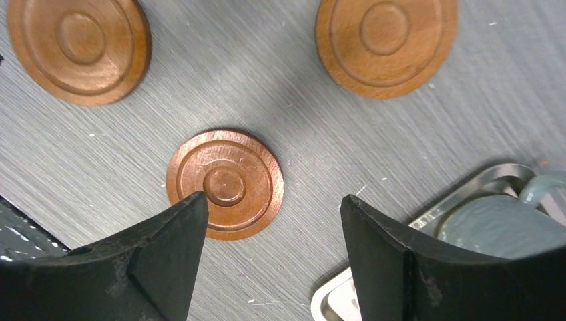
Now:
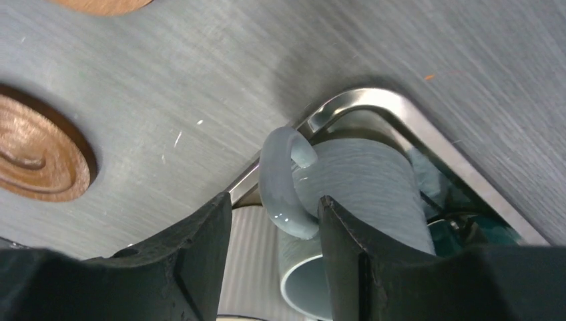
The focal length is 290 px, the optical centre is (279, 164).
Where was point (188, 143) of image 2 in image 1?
[366, 195]
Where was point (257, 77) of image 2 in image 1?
[438, 150]
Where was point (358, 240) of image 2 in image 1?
on the gripper
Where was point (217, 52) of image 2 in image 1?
[418, 131]
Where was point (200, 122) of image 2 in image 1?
[384, 178]
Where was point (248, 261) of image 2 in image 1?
hidden
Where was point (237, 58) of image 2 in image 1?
[429, 136]
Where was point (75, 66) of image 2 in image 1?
[313, 127]
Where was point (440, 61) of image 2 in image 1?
[553, 153]
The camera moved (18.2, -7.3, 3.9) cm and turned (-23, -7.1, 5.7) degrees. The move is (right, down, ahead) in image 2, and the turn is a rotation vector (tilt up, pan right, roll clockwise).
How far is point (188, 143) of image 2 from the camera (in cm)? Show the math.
In image 1: (366, 195)
Lens distortion: small
Without the rotation = (366, 195) rotated by (23, 7.1, -5.7) degrees = (409, 63)
Shift in x = 409 − 188 = 221 px
Pixels from centre = 409 − 279 = 130 px
Depth = (focal length × move right − pixels from centre × move ahead) / shift = (290 × 18.2 − 130 × 3.9) / 221 = (5278 − 507) / 221 = 4771 / 221 = 21.6 cm
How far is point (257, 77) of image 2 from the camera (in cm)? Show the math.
In image 1: (438, 150)
Lens distortion: small
Without the rotation = (438, 150) rotated by (23, 7.1, -5.7) degrees = (505, -6)
Shift in x = 505 − 257 = 248 px
Pixels from centre = 505 − 279 = 226 px
Depth = (focal length × move right − pixels from centre × move ahead) / shift = (290 × 18.2 − 226 × 3.9) / 248 = (5278 − 881.4) / 248 = 4396.6 / 248 = 17.7 cm
